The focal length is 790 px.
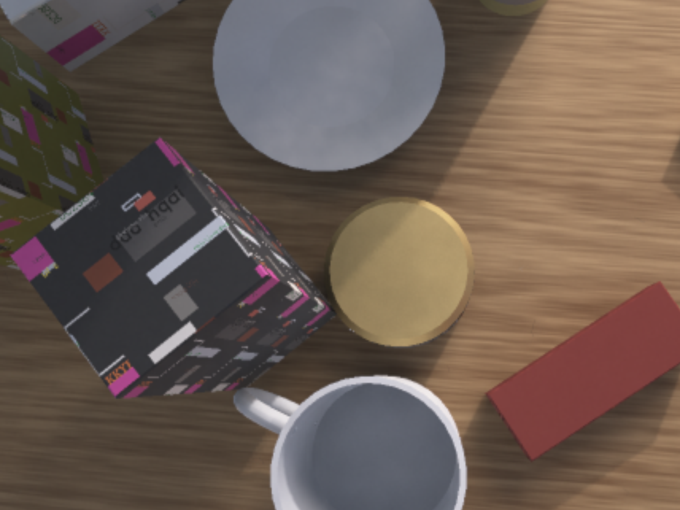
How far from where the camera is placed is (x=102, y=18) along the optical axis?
49.1cm

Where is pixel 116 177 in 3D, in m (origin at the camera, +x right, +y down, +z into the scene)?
(-0.082, -0.029, 0.304)

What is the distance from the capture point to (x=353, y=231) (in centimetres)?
44.8

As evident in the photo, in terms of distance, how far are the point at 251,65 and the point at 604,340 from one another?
0.877 feet

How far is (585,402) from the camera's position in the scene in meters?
0.42

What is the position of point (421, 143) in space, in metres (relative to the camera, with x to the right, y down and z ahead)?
(0.051, -0.068, 0.486)

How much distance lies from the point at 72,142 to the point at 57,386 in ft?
0.48

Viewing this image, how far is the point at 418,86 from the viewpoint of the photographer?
1.569 ft

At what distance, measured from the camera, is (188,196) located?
0.983 ft

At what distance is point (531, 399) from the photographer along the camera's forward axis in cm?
42.7

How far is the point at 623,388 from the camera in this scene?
421 millimetres

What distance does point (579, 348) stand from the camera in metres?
0.43
